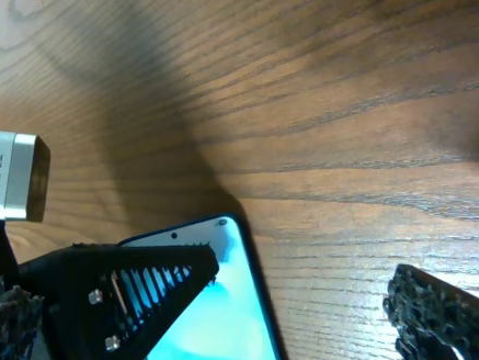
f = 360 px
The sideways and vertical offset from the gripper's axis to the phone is 0 inches right and 4 inches down.
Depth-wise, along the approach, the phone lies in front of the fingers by 3 inches.
